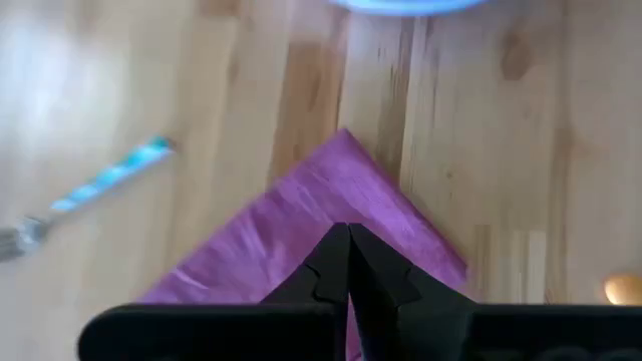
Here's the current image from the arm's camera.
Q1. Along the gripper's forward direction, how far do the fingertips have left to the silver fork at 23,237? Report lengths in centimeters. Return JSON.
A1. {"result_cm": 12.6}

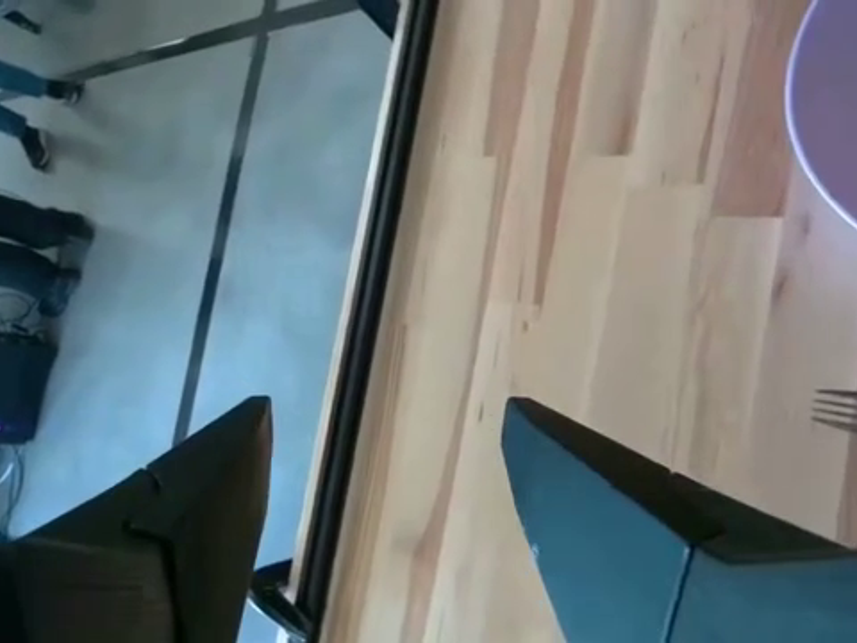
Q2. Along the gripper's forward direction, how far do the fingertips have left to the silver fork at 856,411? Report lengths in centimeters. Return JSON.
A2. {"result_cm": 17.8}

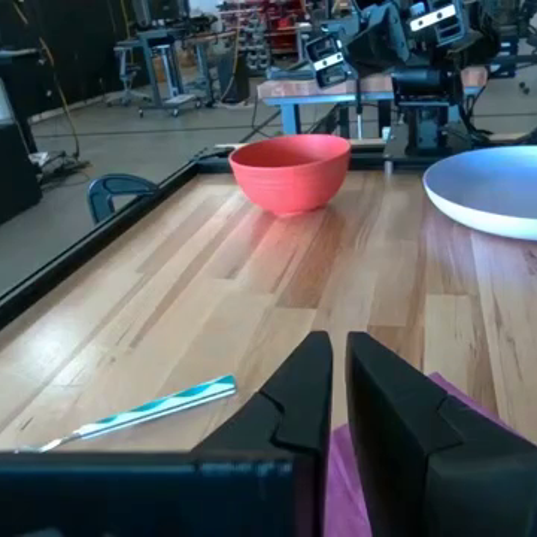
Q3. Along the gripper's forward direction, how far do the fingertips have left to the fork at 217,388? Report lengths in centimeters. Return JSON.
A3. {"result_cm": 18.8}

